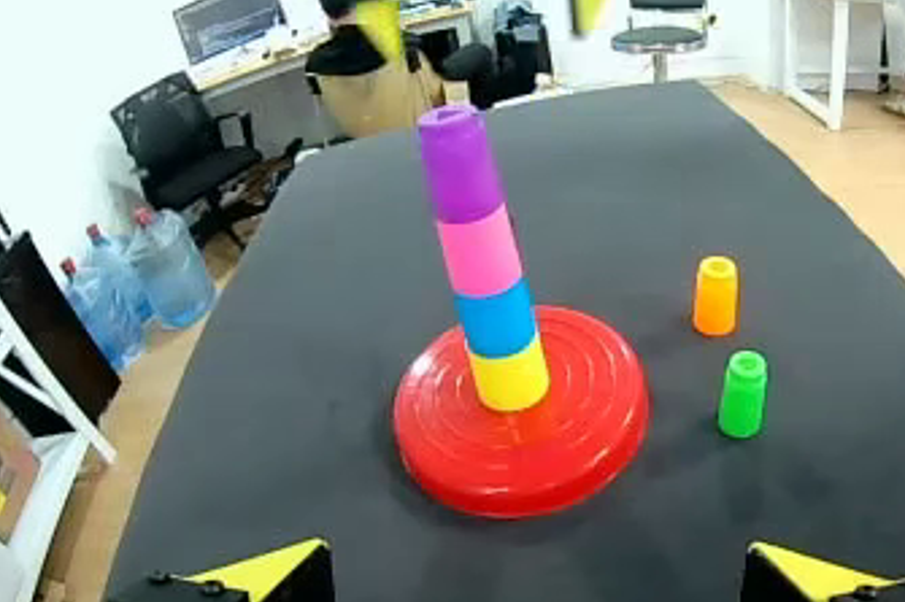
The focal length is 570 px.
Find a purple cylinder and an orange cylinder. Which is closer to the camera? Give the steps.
Purple cylinder: pixel (449, 130), depth ~ 24.8 cm
Orange cylinder: pixel (714, 284), depth ~ 39.0 cm
Comparison: 24.8 < 39.0
Closer to the camera: purple cylinder
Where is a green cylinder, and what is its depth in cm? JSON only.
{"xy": [744, 379], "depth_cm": 31.6}
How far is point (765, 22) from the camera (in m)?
2.95
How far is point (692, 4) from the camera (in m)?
2.24
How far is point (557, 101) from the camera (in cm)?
89.4
